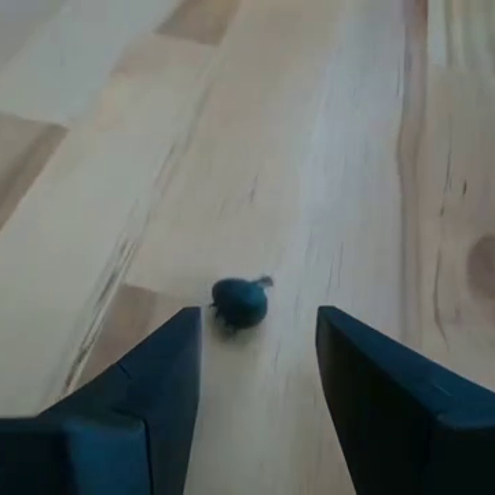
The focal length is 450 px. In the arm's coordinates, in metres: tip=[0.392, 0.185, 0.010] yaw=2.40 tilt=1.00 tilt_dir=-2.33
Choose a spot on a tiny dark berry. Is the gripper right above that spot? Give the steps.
Tiny dark berry: at (239, 303)
Spot straight below the gripper: (259, 351)
Gap right in the image ≈ -0.006 m
Gap up in the image ≈ 0.009 m
Image right, in the arm's axes = (cos(yaw), sin(yaw)) = (cos(2.40), sin(2.40)) = (-0.737, 0.675)
Image up, in the arm's axes = (-sin(yaw), cos(yaw)) = (-0.675, -0.737)
Move = gap right × image right + gap up × image up = -0.006 × (-0.737, 0.675) + 0.009 × (-0.675, -0.737) = (-0.002, -0.011) m
Target = tip + move = (0.392, 0.185) + (-0.002, -0.011) = (0.390, 0.174) m
Distance to move = √((-0.002)² + (-0.011)²) = 0.011 m
Lined up (within 0.02 m)? 0.011 < 0.02, so yes
